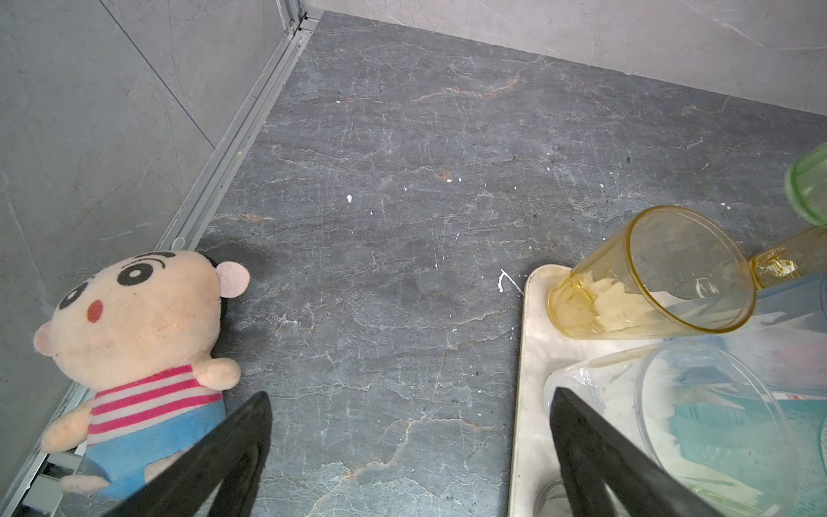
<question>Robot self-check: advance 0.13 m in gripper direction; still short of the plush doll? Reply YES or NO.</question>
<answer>NO.</answer>
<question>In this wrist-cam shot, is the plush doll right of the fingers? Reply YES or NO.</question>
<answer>NO.</answer>
